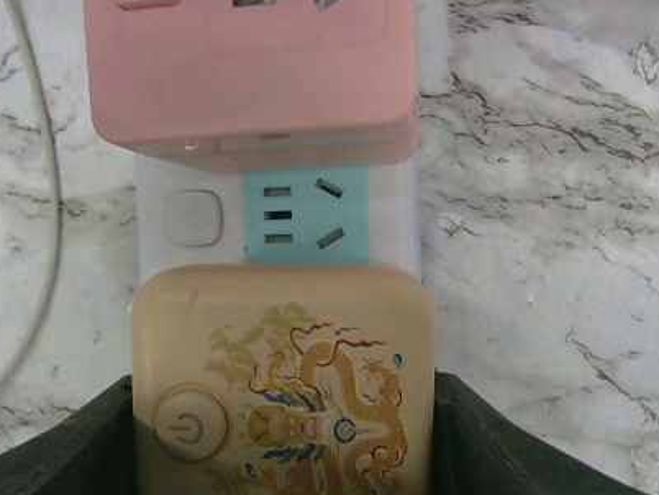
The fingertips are 6 centimeters off the table.
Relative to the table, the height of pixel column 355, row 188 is 4 centimeters.
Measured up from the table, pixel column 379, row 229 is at 3 centimeters.
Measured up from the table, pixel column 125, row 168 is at 0 centimeters.
